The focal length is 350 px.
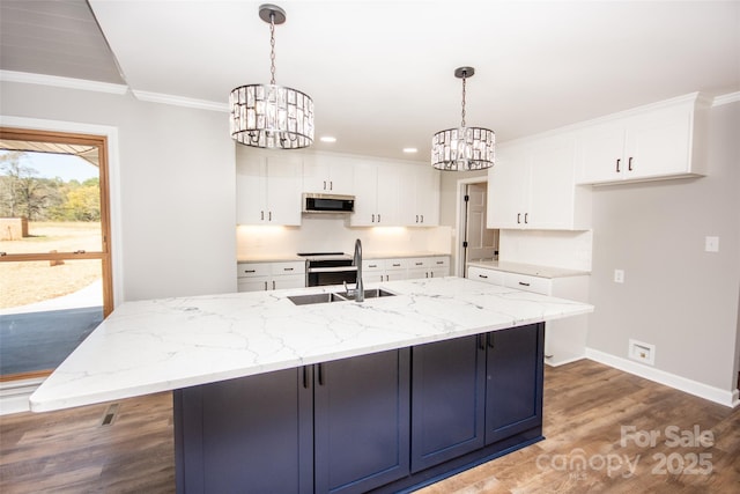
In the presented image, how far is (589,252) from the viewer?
3.61m

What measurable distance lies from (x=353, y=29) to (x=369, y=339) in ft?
5.16

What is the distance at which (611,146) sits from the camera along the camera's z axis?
3.15m

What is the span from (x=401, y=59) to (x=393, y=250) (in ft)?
11.9

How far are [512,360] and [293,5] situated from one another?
88.4 inches

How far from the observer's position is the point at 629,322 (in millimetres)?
3307

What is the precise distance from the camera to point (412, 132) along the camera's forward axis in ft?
12.3

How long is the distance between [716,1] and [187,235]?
11.7ft

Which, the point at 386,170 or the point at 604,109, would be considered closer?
the point at 604,109

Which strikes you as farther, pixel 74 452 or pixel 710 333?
pixel 710 333

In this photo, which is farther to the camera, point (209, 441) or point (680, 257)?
point (680, 257)

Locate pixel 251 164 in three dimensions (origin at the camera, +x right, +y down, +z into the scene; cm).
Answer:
(-144, -100, 423)

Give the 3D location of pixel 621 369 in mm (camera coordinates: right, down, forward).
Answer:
(2416, 1178, 3344)

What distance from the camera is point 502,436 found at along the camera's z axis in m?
2.10

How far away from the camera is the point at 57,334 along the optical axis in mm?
2947

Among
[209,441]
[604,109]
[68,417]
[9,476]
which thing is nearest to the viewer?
[209,441]

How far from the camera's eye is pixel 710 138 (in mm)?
2742

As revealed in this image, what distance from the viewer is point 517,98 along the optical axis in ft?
9.11

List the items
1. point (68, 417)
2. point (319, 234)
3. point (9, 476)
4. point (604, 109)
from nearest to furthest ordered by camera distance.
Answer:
point (9, 476) → point (68, 417) → point (604, 109) → point (319, 234)

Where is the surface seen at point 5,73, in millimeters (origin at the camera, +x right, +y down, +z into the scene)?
(-2623, -1247, 2502)

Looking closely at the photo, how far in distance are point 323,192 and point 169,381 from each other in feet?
12.4

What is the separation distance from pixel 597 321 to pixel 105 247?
4623 millimetres

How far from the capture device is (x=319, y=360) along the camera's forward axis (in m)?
1.31
